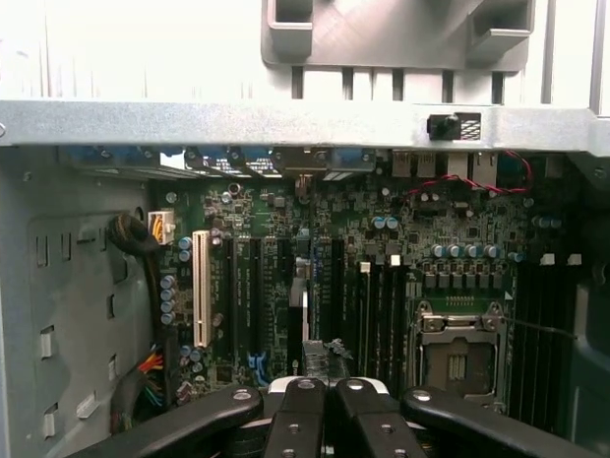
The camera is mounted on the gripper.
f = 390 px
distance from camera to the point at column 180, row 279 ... 295 millimeters.
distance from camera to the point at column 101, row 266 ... 227 millimeters.
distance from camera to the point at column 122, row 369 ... 253 millimeters.
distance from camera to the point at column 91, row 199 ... 215 millimeters.
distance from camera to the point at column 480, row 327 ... 297 millimeters.
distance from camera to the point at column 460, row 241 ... 295 millimeters.
